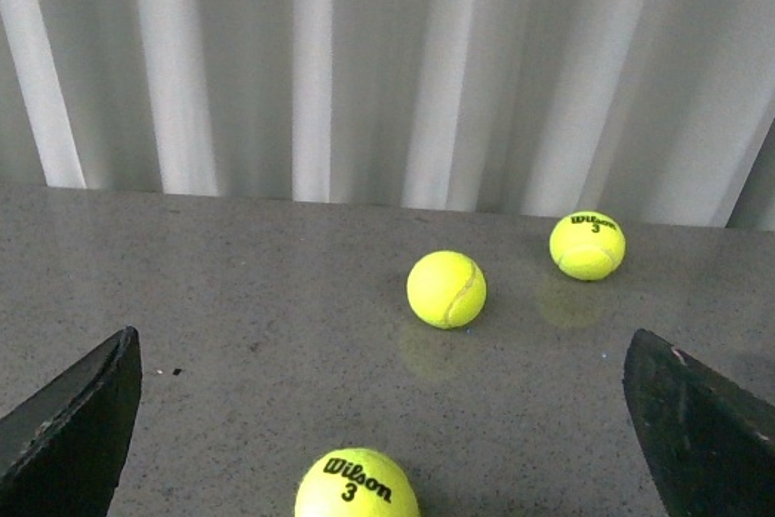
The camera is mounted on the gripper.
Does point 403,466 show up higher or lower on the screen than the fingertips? lower
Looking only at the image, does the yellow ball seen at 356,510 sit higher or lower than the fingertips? lower
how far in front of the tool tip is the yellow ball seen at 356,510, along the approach 4.4 in
